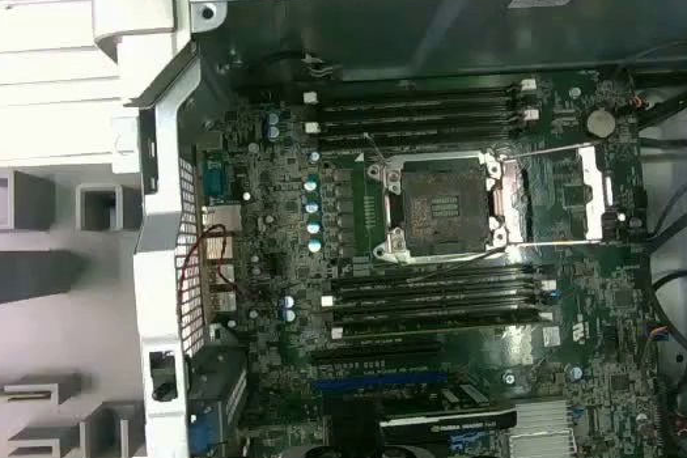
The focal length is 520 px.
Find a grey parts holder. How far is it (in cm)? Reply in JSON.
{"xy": [15, 202], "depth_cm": 33.0}
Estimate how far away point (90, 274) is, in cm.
36.7
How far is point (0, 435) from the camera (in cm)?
36.1
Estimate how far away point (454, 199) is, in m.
0.36
